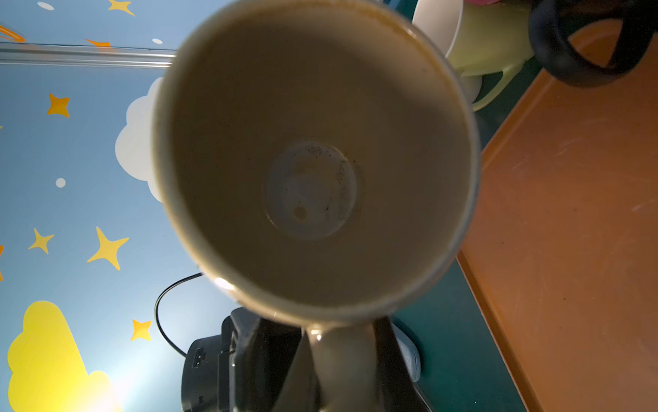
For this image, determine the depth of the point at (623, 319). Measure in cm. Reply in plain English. Its depth is about 19.1 centimeters.
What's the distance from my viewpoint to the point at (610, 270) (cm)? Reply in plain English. 19.4 centimeters.
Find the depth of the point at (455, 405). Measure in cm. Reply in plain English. It's 41.1 centimeters away.
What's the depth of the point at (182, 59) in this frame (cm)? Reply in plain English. Maybe 6.1 centimeters.
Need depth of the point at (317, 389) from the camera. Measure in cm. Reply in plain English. About 7.0 centimeters from the camera.
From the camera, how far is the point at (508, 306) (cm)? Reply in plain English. 28.9 centimeters or so.
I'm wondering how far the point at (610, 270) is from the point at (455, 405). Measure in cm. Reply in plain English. roughly 32.3 centimeters
